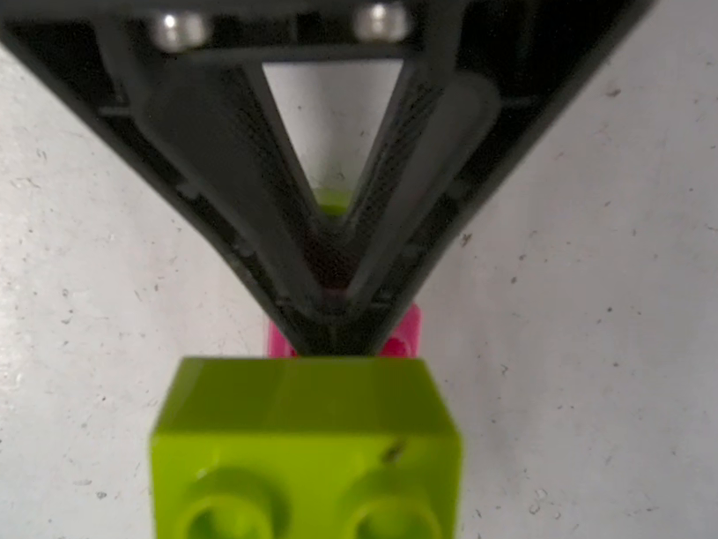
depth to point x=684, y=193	6.7 inches
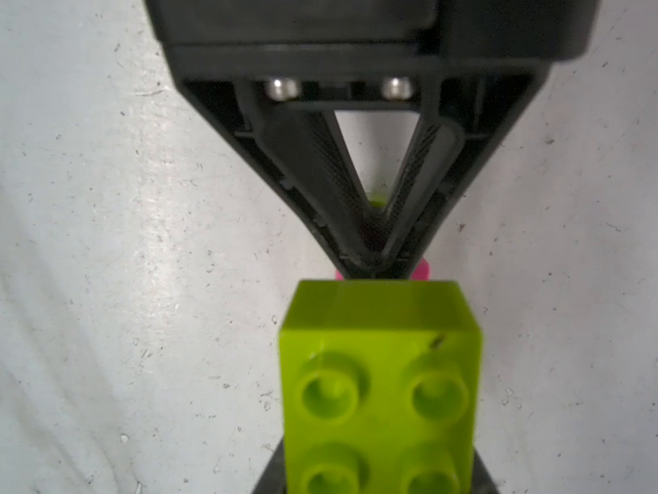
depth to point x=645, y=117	5.8 inches
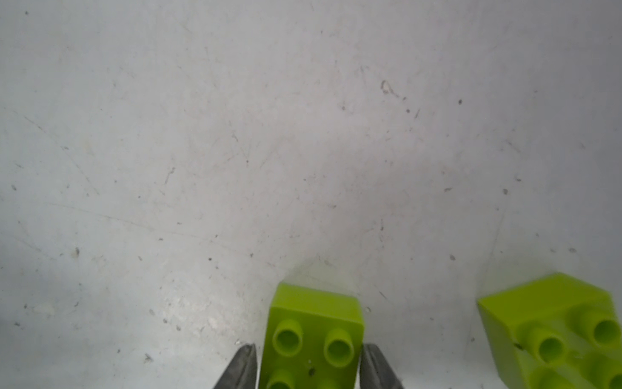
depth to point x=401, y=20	4.0 inches
